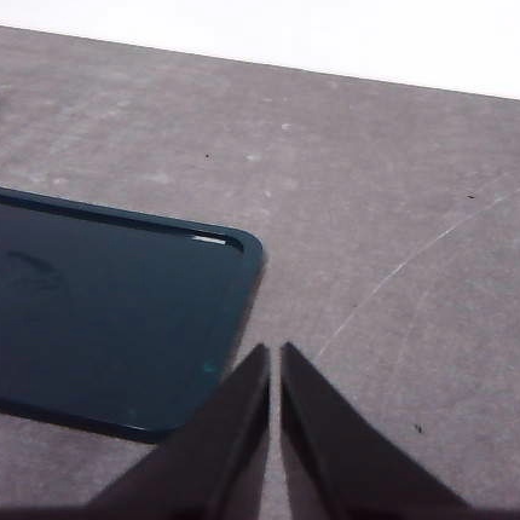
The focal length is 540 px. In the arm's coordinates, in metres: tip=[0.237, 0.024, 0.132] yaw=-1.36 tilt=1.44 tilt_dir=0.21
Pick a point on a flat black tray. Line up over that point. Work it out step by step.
Flat black tray: at (57, 302)
Going straight down, the gripper lands: below the picture
Error right in the picture ≈ -0.113 m
Error up in the picture ≈ 0.149 m
Picture right, in the arm's axes = (cos(yaw), sin(yaw)) = (cos(-1.36), sin(-1.36)) = (0.209, -0.978)
Picture up, in the arm's axes = (-sin(yaw), cos(yaw)) = (0.978, 0.209)
Move = error right × picture right + error up × picture up = -0.113 × (0.209, -0.978) + 0.149 × (0.978, 0.209) = (0.122, 0.142) m
Target = tip + move = (0.237, 0.024) + (0.122, 0.142) = (0.359, 0.166) m
Length of the move = √(0.122² + 0.142²) = 0.187 m
Already lined up (within 0.02 m)? 0.187 ≥ 0.02, so no
